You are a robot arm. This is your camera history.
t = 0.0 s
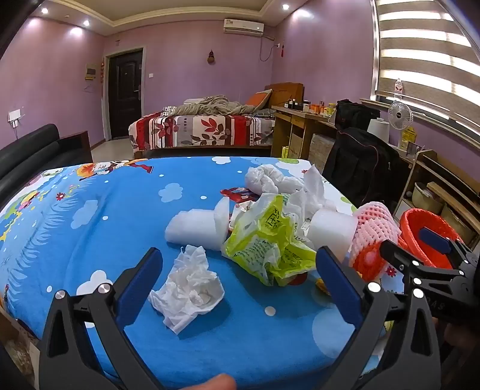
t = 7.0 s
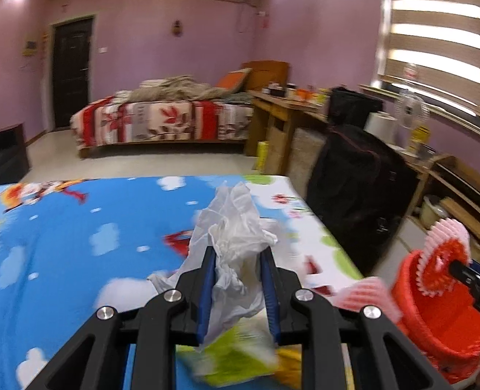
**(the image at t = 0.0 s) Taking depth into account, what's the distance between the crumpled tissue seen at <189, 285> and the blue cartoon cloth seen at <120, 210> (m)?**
About 0.242 m

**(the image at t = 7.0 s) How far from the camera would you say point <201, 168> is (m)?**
About 2.023 m

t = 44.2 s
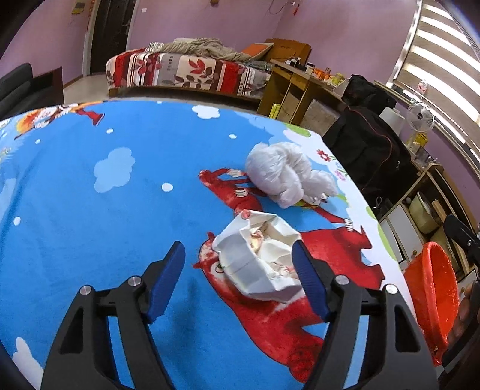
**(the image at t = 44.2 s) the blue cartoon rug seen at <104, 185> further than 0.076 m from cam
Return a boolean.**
True

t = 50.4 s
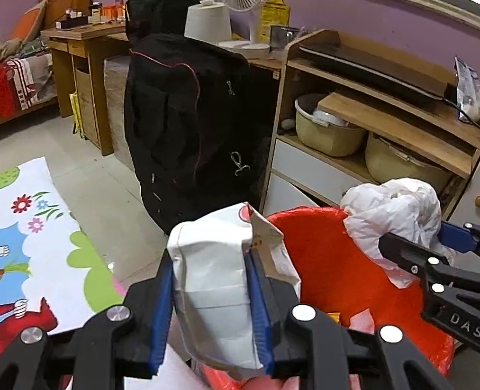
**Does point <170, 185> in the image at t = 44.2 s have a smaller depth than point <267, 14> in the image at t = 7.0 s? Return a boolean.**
True

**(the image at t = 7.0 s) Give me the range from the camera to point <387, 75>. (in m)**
About 1.054 m

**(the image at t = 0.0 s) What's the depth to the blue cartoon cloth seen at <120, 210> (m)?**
About 0.311 m

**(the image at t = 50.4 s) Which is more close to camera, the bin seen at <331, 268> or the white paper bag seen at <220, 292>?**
The white paper bag

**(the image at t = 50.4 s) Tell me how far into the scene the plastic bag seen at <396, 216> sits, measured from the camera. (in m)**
About 0.173 m

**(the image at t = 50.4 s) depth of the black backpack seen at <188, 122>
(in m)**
About 0.728 m

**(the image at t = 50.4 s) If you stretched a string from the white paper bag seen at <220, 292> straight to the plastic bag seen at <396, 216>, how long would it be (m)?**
About 0.131 m

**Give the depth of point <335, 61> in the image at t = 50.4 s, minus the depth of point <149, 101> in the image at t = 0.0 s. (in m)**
-2.478 m

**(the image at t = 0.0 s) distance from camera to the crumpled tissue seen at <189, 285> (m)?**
About 0.168 m

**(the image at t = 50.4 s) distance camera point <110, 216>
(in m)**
About 1.183 m

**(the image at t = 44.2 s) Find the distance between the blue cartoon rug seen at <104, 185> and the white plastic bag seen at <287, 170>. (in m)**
About 0.198 m

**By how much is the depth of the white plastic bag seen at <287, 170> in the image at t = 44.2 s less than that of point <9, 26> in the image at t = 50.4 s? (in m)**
1.881 m

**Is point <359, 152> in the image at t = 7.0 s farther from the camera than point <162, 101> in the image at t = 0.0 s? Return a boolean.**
False

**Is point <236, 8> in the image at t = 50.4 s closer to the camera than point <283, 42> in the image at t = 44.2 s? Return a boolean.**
True

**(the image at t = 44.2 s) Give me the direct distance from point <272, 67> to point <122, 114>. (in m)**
About 1.953 m

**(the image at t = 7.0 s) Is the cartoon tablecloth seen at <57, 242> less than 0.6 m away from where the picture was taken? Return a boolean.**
True

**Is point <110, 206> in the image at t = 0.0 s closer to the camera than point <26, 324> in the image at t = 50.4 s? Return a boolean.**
False

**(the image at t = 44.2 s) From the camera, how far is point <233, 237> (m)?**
About 0.130 m

